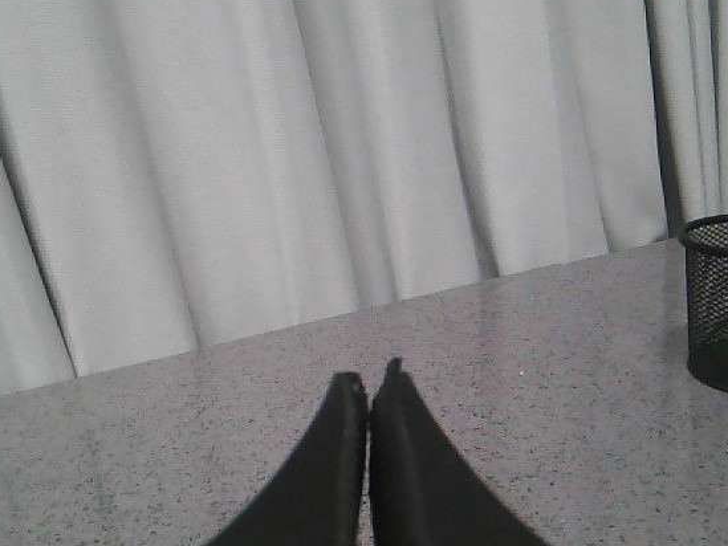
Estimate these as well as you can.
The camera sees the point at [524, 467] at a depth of 15 inches.
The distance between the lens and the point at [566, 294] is 24 inches.
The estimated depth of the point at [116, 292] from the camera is 22 inches.
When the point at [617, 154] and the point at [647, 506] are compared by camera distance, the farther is the point at [617, 154].
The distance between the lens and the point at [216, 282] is 24 inches.
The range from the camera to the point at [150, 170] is 22 inches.
